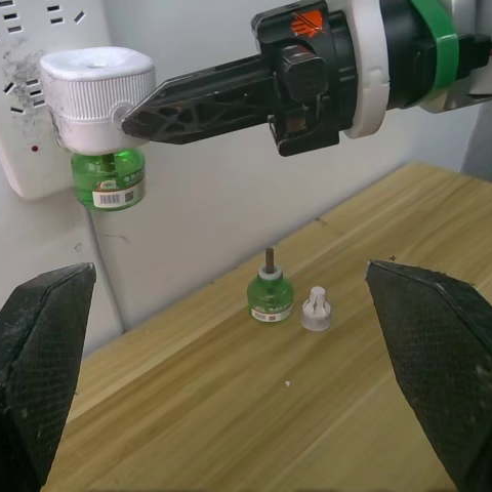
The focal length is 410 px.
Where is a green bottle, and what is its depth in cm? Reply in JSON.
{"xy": [109, 181], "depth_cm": 21.3}
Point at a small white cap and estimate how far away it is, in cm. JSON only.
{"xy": [316, 317], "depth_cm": 37.6}
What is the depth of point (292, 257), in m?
0.466
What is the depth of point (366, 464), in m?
0.279
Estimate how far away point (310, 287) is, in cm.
42.3
